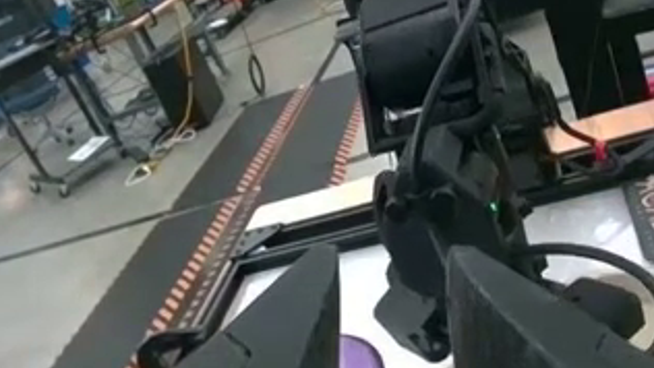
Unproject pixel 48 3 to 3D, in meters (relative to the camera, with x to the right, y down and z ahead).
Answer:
(-1.795, -1.171, 4.286)

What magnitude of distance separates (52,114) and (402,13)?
5.257 metres

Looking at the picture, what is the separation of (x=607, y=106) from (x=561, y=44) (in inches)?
5.12

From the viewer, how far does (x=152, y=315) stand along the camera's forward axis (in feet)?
8.524

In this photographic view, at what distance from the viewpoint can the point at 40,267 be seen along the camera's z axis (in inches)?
137.53

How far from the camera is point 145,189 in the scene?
3914 millimetres

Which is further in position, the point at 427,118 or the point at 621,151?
the point at 621,151

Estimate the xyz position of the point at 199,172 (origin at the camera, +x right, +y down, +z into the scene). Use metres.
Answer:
(-0.712, -0.067, 3.777)

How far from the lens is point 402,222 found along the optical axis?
13.58 inches

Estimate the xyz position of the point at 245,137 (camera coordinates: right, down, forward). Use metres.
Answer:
(-0.484, -0.280, 3.993)

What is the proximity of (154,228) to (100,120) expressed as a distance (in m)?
1.661

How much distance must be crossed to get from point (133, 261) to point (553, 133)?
2.604m

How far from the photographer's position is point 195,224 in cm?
319.8

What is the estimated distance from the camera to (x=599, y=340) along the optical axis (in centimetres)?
7.3

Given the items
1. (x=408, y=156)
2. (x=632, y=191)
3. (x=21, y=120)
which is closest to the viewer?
(x=408, y=156)

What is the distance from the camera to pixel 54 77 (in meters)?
4.879

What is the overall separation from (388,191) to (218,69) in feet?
16.477

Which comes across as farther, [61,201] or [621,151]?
[61,201]

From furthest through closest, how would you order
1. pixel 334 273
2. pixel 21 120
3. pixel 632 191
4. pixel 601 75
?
pixel 21 120
pixel 601 75
pixel 632 191
pixel 334 273

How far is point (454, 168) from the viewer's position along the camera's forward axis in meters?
0.342

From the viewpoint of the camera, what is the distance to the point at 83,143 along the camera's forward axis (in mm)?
4920

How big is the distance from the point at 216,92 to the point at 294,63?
0.667 metres
